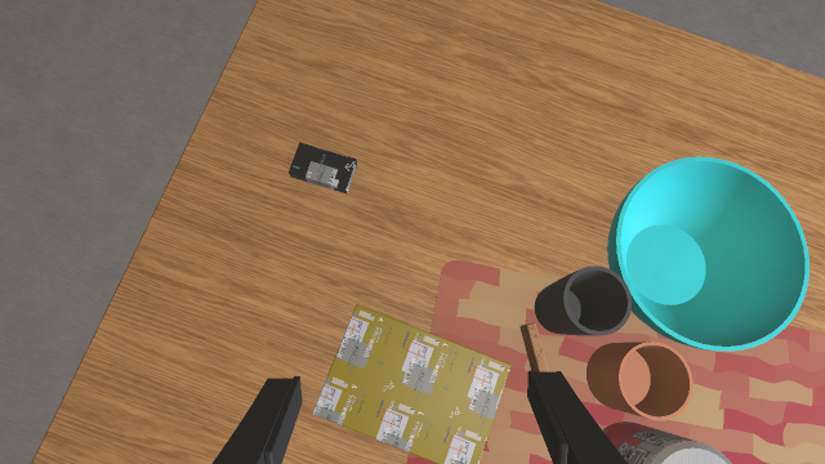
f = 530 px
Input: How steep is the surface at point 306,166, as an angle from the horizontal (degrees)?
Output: 0
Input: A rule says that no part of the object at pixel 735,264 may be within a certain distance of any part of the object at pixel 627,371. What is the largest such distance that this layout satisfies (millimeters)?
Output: 6
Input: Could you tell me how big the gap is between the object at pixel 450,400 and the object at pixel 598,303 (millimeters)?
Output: 50
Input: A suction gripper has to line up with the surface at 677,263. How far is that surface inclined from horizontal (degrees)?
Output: 0
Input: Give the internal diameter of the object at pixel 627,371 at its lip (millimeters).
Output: 55
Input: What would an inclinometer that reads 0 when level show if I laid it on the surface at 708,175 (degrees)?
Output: 75
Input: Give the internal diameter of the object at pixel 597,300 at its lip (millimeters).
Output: 47
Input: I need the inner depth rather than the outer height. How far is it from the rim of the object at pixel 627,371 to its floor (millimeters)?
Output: 63
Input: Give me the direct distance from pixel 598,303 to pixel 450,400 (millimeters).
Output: 154
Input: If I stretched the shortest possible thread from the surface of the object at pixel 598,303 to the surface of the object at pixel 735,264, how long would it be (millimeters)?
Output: 7
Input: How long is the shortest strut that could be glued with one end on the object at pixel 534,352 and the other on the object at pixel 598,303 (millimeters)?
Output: 8
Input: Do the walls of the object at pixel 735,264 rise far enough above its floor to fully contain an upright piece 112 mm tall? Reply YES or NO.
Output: NO
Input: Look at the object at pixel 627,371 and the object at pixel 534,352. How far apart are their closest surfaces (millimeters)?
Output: 41
